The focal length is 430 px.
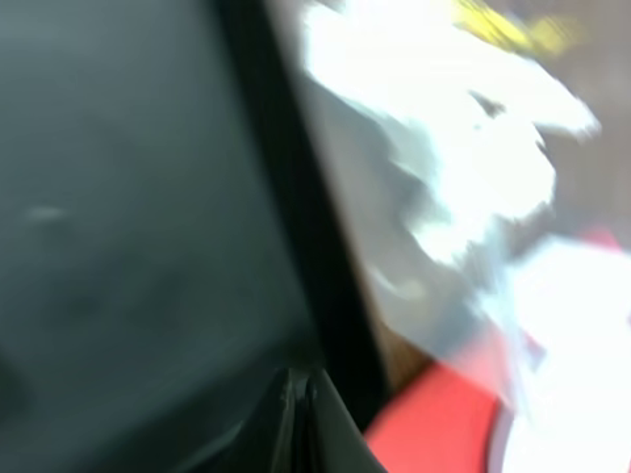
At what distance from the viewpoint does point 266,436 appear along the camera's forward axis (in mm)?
63

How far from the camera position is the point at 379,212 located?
0.741ft

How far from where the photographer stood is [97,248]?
16.0cm

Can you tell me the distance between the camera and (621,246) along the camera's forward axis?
36.5cm

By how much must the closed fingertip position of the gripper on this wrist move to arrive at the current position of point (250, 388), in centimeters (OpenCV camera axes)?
(-2.7, 3.8, 10.6)

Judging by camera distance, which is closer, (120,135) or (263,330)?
(120,135)

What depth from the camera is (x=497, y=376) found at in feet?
0.975

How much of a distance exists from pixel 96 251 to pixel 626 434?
0.445 meters

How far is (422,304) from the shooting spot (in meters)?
0.251

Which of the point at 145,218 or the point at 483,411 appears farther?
the point at 483,411

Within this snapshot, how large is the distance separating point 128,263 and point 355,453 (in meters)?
0.134

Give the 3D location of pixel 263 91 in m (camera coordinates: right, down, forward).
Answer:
(-0.022, -0.063, 0.184)

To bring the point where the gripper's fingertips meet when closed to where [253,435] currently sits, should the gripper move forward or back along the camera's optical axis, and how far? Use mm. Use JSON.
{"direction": "back", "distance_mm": 31}

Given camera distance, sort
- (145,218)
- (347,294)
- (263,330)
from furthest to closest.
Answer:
(347,294), (263,330), (145,218)

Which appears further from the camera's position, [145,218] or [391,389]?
[391,389]

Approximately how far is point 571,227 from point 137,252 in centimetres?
30.3

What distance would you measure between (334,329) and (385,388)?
0.182 feet

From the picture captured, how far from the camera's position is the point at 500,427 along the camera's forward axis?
29.6 centimetres

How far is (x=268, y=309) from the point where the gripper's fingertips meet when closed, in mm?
107

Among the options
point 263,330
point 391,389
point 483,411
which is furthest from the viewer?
point 483,411

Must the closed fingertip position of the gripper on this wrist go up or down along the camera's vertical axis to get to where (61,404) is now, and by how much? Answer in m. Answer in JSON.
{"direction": "down", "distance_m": 0.031}

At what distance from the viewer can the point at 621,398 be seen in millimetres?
366

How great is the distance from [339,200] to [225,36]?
0.294ft

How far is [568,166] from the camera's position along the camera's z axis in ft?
1.018

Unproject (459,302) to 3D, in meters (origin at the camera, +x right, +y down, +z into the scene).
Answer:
(0.089, 0.041, 0.267)

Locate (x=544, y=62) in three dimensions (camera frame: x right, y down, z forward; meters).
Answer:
(0.149, -0.113, 0.279)

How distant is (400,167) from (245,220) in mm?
91
